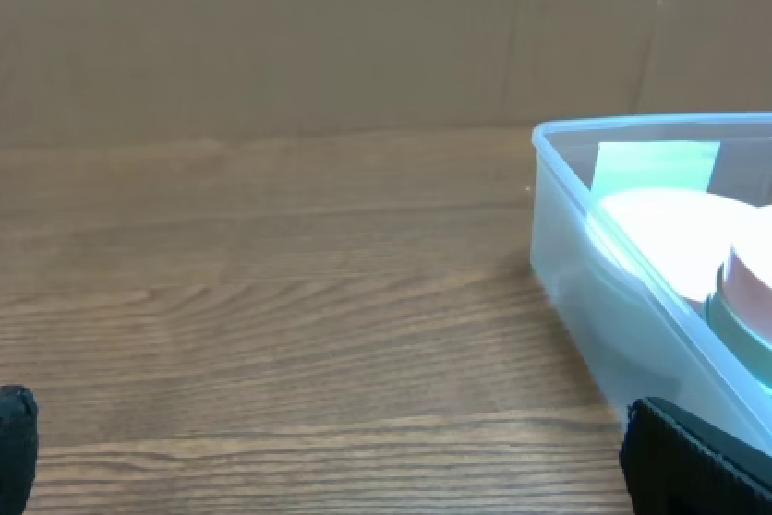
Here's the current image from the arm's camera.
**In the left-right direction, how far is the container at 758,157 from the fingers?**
275 mm right.

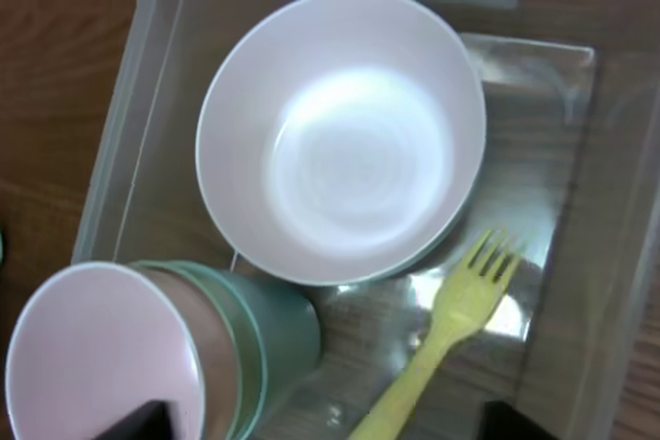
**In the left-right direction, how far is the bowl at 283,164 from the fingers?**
17 mm left.

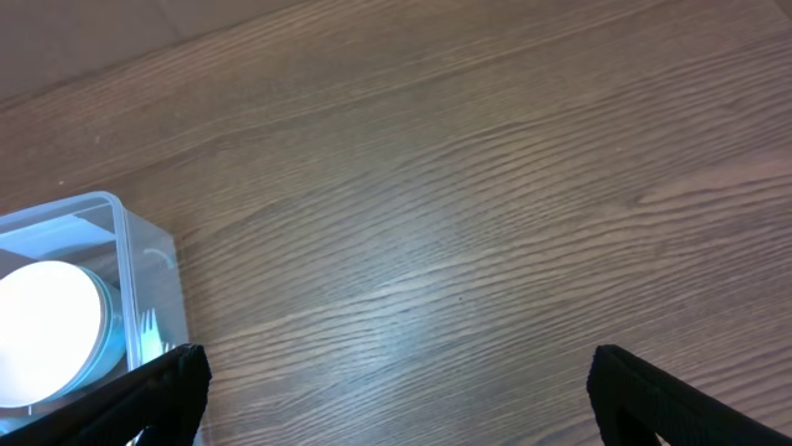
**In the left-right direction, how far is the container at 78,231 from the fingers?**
296 mm left.

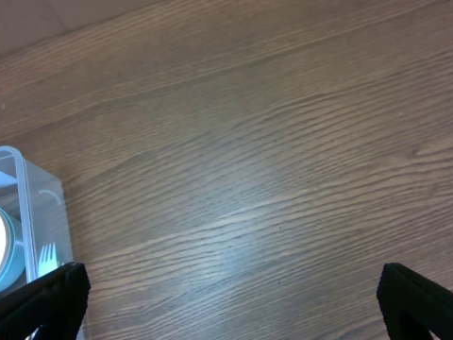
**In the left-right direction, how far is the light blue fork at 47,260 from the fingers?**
199 mm left.

